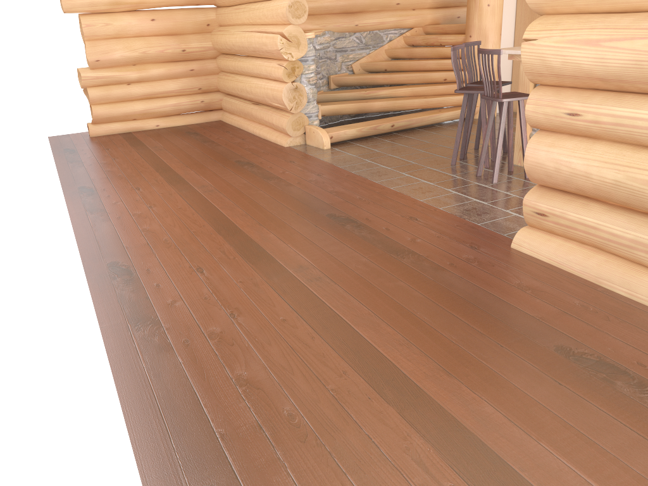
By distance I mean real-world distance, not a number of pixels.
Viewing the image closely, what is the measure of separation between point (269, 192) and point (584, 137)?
326 cm

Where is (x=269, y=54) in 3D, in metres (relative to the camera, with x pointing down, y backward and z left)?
(-2.67, -7.92, 0.76)

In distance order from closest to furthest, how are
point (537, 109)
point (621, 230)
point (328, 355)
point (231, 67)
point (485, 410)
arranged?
point (485, 410) → point (328, 355) → point (621, 230) → point (537, 109) → point (231, 67)

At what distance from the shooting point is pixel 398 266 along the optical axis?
407cm

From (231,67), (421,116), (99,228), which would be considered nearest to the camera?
(99,228)

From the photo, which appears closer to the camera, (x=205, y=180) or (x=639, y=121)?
(x=639, y=121)

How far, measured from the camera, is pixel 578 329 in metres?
3.14

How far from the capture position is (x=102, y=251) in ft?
15.3

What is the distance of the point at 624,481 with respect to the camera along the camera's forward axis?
214 cm

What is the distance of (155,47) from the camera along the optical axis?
31.6 ft

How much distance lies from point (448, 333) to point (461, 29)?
7.43m

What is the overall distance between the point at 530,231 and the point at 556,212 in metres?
0.31

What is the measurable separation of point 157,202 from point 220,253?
1.73 metres

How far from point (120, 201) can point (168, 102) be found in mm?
4607

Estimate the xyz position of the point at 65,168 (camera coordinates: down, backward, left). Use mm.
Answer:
(-1003, -7573, 3488)

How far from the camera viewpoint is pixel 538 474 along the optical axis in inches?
86.4

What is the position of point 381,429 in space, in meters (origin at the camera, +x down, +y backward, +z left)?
(0.82, -2.48, -0.26)

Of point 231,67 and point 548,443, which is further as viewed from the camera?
point 231,67

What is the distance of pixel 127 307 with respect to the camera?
146 inches

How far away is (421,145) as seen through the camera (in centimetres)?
762

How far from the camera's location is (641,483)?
2123 millimetres

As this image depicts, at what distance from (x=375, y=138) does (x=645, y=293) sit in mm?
5363
